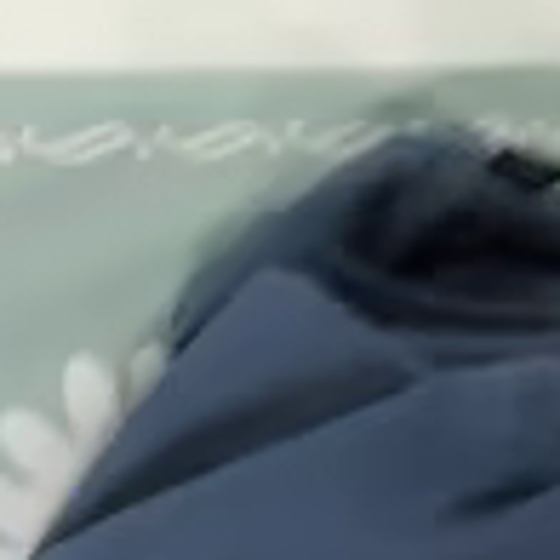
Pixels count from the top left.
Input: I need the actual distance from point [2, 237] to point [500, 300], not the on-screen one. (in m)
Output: 0.133 m
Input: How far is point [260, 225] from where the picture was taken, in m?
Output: 0.356 m
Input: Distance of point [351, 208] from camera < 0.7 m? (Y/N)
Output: Y
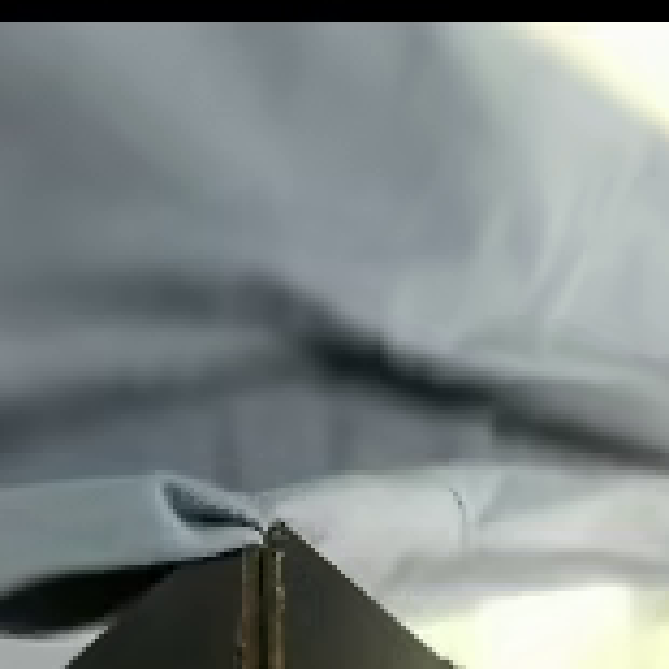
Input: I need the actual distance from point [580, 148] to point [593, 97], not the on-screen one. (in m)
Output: 0.019 m
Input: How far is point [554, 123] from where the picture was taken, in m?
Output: 0.384 m
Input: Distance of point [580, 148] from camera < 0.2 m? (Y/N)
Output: N
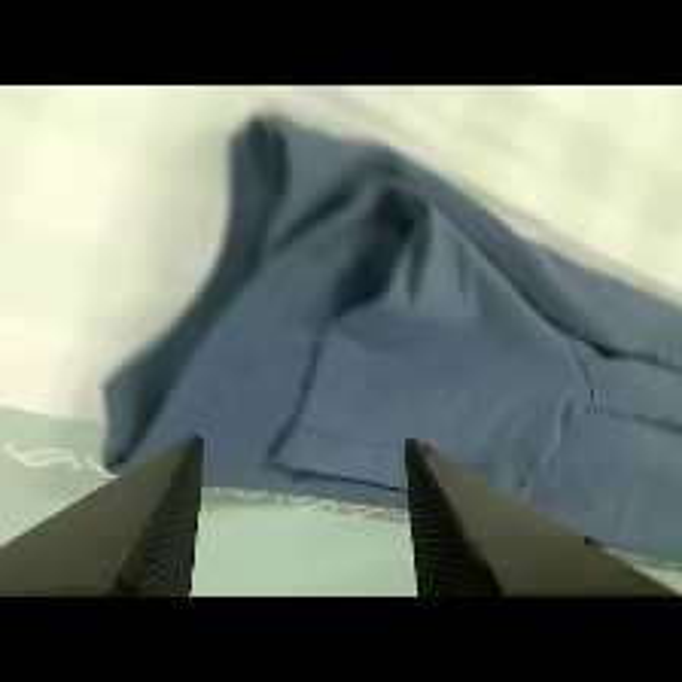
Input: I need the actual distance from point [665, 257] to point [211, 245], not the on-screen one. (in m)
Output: 0.306 m
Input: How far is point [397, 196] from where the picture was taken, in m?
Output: 0.365 m
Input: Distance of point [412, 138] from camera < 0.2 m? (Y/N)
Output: N
